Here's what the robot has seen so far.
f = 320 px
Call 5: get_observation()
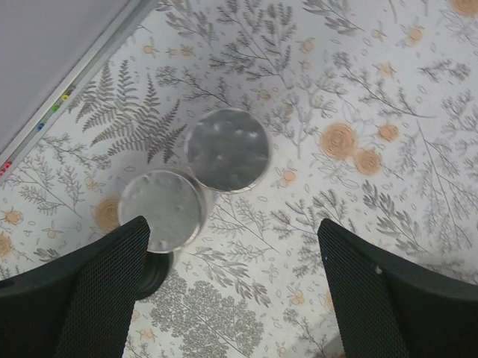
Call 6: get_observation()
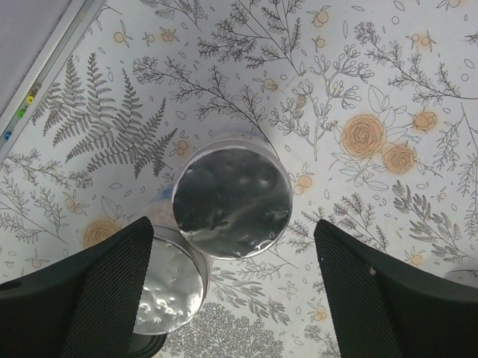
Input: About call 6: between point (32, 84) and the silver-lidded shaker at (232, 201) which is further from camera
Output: point (32, 84)
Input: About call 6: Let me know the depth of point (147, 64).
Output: approx. 11.0 inches
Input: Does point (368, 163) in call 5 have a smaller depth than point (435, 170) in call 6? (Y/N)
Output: N
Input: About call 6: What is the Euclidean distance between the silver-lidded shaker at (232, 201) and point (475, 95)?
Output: approx. 10.4 inches
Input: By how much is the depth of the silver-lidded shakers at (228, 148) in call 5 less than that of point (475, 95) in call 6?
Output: 2.9 inches
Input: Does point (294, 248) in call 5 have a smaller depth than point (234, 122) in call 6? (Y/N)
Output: N
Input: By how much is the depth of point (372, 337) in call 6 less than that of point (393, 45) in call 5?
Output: 10.1 inches
